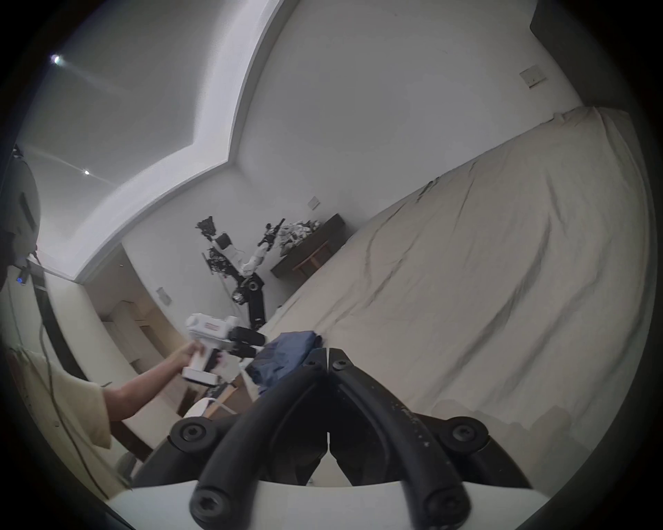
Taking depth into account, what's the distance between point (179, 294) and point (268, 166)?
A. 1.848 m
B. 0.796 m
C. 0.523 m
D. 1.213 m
A
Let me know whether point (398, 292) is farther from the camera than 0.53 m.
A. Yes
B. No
B
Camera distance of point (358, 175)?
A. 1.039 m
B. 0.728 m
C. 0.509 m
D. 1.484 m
D
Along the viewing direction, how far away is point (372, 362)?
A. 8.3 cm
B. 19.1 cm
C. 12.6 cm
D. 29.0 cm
D
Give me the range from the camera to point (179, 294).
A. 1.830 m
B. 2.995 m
A
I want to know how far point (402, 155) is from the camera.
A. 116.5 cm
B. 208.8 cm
A
